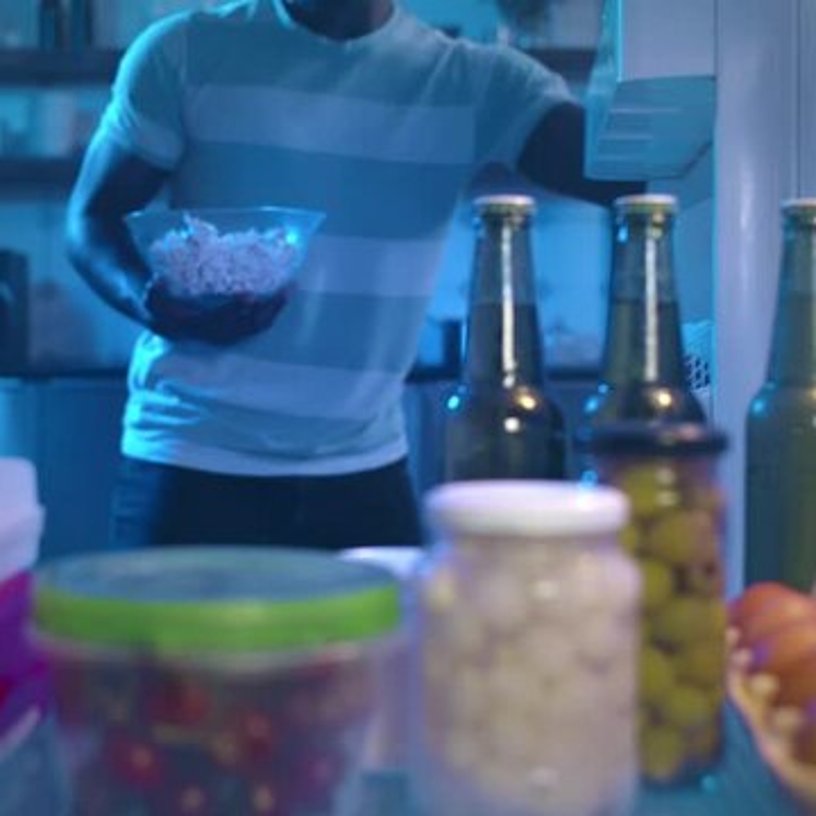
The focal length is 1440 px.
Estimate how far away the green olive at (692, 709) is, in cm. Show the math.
Edges: (658, 704), (719, 704)
Physical size: about 2.5 cm
Size in pixels = 719 - 658 = 61 px
Depth = focal length * physical size / size in pixels = 1440 * 2.5 / 61 = 59.0 cm
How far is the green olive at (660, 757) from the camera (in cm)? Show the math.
Edges: (662, 726), (662, 782)
Physical size: about 2.3 cm
Size in pixels = 782 - 726 = 56 px
Depth = focal length * physical size / size in pixels = 1440 * 2.3 / 56 = 59.1 cm
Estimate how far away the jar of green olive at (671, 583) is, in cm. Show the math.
Edges: (658, 425), (667, 786)
Physical size: about 15.0 cm
Size in pixels = sqrt((667 - 658)^2 + (786 - 425)^2) = 361 px
Depth = focal length * physical size / size in pixels = 1440 * 15.0 / 361 = 59.8 cm
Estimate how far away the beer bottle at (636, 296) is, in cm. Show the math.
Edges: (644, 194), (648, 423)
Physical size: about 11.7 cm
Size in pixels = sqrt((648 - 644)^2 + (423 - 194)^2) = 229 px
Depth = focal length * physical size / size in pixels = 1440 * 11.7 / 229 = 73.6 cm
